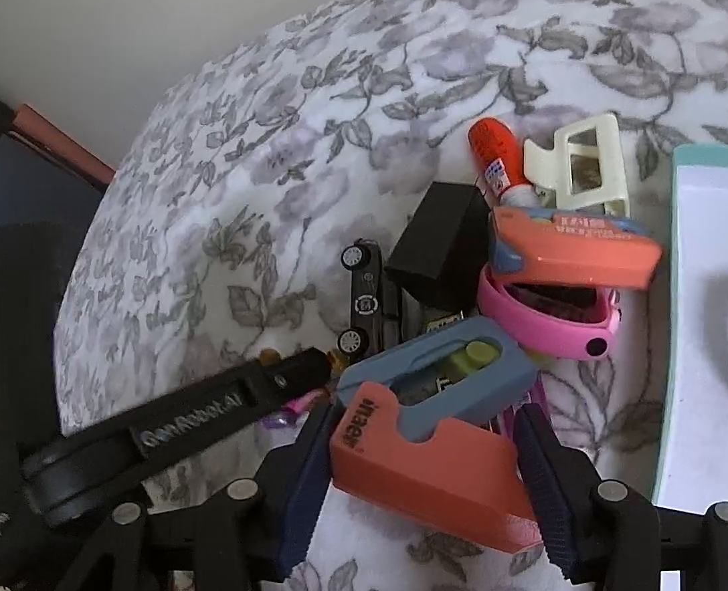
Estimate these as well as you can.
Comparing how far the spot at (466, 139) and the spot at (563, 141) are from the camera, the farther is the spot at (466, 139).
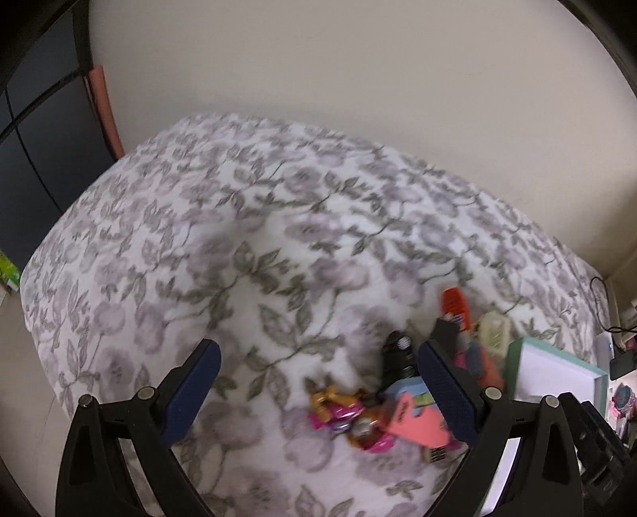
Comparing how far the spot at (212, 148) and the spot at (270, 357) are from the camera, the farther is the spot at (212, 148).
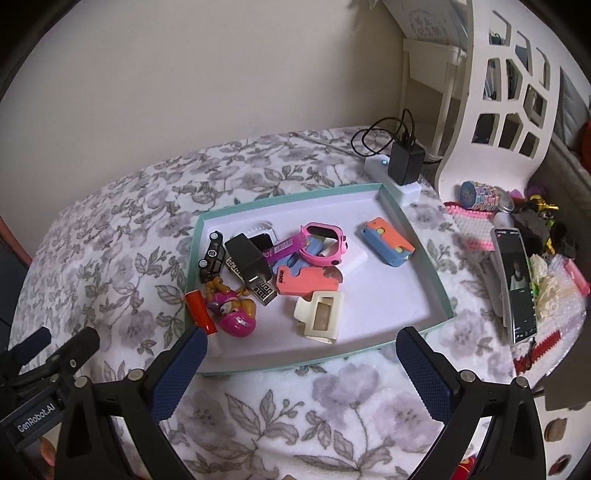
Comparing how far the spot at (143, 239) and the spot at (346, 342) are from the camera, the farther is the spot at (143, 239).
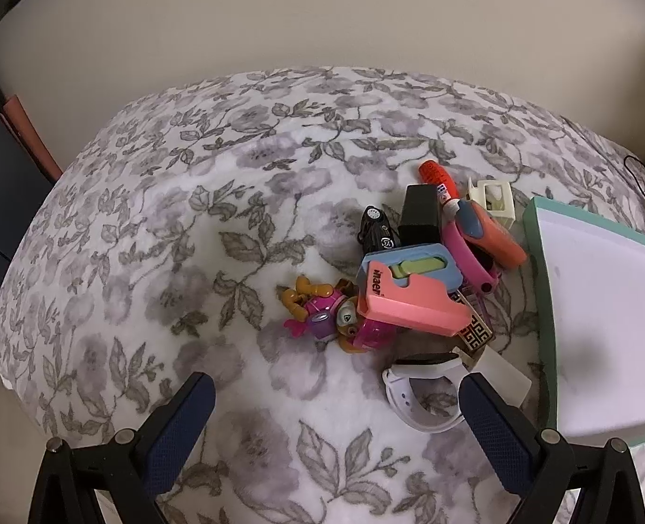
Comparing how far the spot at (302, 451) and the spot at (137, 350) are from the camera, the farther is the spot at (137, 350).
